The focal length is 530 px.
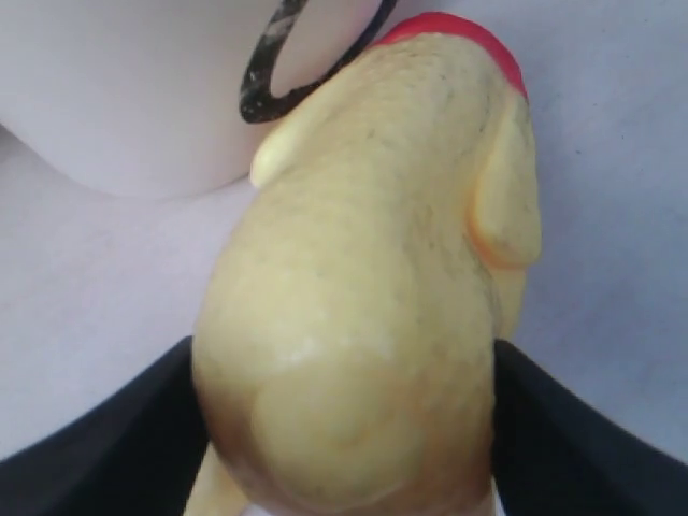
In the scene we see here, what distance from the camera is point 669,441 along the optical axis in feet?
0.51

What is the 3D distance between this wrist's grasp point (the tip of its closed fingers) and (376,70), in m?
0.07

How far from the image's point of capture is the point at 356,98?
0.386 feet

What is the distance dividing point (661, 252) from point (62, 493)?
0.18 metres

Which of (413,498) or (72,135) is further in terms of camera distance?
(72,135)

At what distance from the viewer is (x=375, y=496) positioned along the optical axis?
79 millimetres

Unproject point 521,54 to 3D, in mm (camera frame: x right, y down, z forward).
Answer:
(67, -68, 201)

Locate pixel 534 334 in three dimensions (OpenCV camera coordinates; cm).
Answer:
(5.9, 3.1, 16.4)

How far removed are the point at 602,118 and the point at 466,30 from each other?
3.46 inches

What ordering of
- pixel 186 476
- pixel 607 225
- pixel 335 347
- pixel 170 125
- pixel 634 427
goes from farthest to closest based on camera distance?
pixel 607 225 → pixel 634 427 → pixel 170 125 → pixel 186 476 → pixel 335 347

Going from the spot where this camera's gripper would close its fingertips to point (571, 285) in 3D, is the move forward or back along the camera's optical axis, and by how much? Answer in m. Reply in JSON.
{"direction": "forward", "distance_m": 0.051}

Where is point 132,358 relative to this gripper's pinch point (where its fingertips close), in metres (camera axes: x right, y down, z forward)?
(-0.062, 0.004, 0.033)

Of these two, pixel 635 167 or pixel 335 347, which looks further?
pixel 635 167

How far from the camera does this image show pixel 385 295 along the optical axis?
0.269 ft

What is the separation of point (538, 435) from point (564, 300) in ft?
0.30

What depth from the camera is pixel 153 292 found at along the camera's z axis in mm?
160

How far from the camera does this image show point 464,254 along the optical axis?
0.340 feet

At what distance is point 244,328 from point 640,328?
13.7 cm

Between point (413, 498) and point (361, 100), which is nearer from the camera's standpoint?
point (413, 498)

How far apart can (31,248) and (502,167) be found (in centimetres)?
13.8

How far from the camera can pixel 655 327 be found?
0.17 metres

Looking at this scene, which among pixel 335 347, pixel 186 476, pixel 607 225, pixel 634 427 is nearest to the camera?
pixel 335 347

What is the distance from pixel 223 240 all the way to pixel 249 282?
81 mm

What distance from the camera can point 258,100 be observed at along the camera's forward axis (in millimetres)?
130

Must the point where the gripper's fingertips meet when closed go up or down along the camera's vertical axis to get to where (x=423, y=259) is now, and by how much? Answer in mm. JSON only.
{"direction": "up", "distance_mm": 27}

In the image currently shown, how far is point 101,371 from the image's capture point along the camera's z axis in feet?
0.50

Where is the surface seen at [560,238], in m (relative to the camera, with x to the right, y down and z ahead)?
(0.072, 0.001, 0.176)
